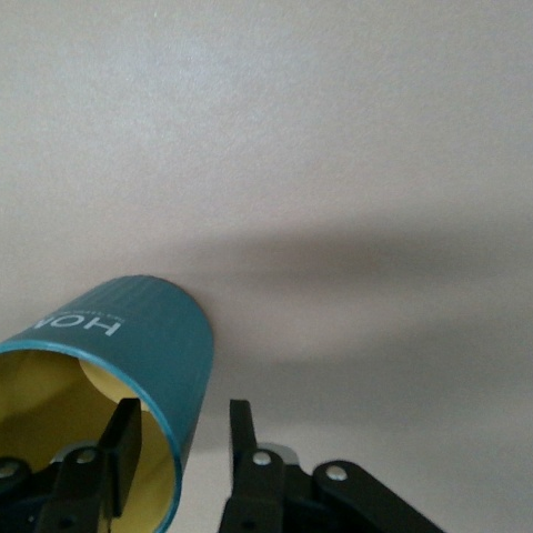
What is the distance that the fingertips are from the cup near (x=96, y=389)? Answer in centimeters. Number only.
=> 8.2
